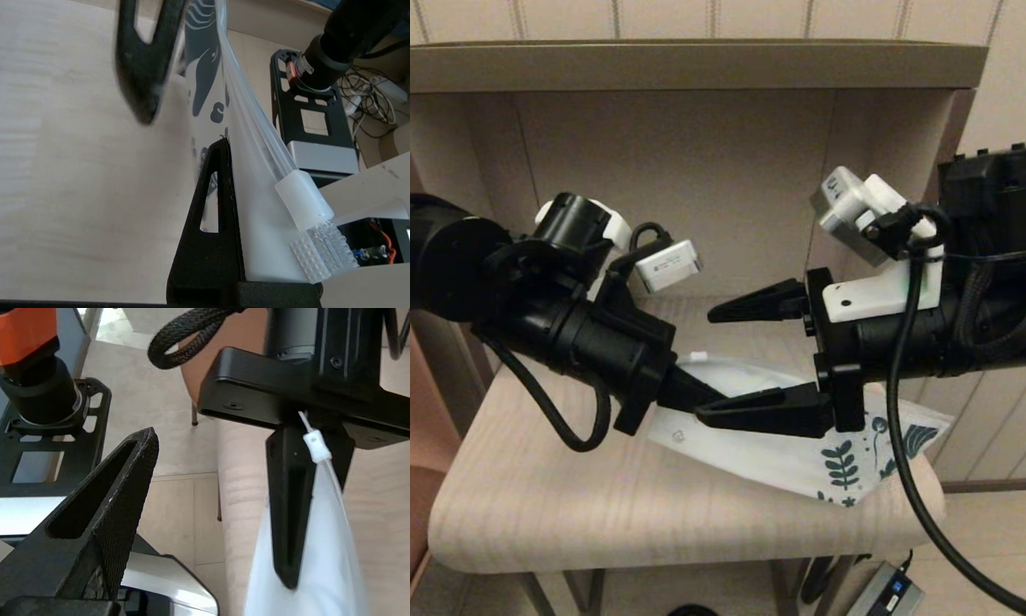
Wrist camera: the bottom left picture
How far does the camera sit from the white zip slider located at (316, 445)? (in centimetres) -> About 13 centimetres.
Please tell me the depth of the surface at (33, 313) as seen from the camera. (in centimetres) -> About 41 centimetres.
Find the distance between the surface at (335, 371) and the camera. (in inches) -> About 5 inches.
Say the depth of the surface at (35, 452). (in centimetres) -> About 55 centimetres.
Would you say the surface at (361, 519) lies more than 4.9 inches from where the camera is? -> Yes.
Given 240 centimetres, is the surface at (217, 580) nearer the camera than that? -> Yes.
